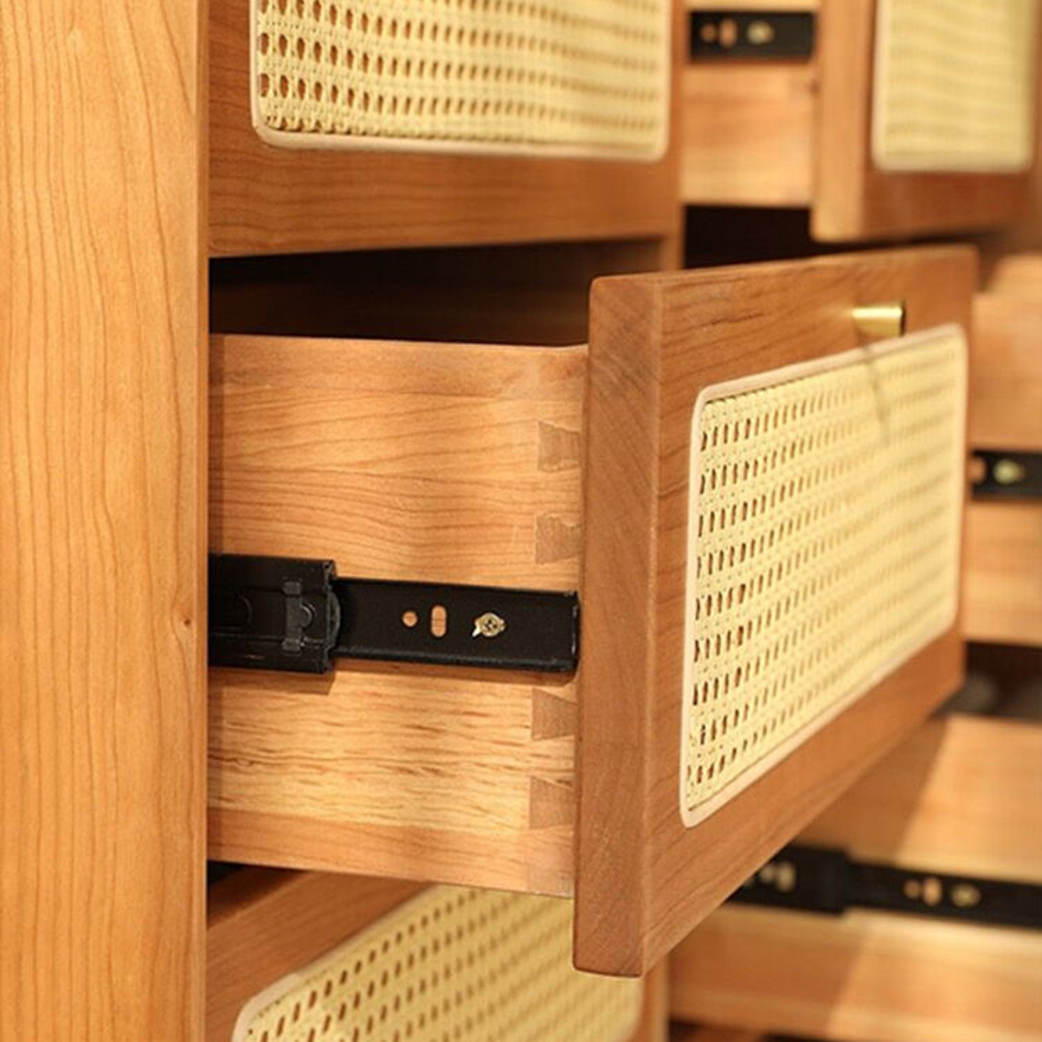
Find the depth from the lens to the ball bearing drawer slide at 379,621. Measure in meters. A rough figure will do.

About 1.16 meters.

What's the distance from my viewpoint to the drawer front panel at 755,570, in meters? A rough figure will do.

It's 1.24 meters away.

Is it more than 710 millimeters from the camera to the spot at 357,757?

yes

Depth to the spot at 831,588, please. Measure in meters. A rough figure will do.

About 1.35 meters from the camera.

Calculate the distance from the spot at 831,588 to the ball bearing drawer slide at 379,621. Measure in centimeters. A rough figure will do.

My estimate is 25 centimeters.

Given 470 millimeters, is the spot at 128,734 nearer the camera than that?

no

